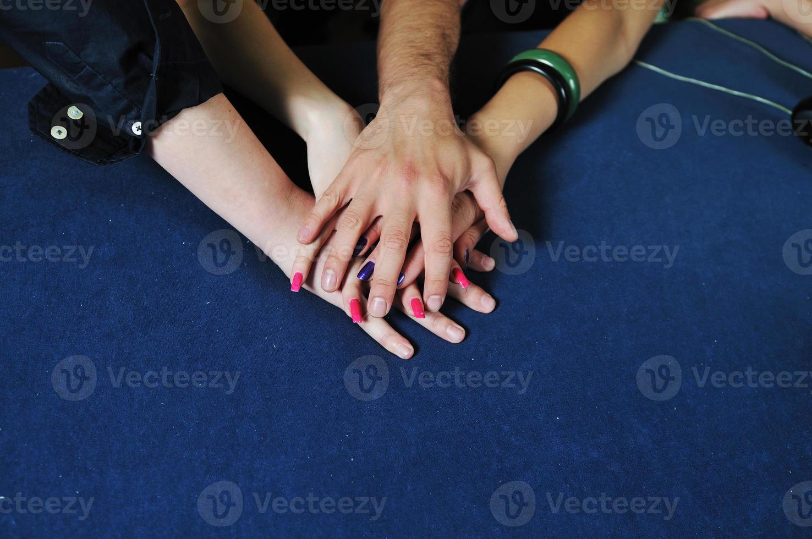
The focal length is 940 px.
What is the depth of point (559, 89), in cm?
91.9
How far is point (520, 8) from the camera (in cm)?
123.8
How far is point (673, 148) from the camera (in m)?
0.96
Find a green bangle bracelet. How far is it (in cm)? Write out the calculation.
Position in the image: (560, 69)
Edges: (532, 49), (580, 100)
Size in pixels = √((580 − 532)² + (100 − 49)²) = 70 px
Real size ≈ 6.9 cm
Depth = focal length × real size ÷ size in pixels = 940 × 6.9 ÷ 70 = 92.7 cm
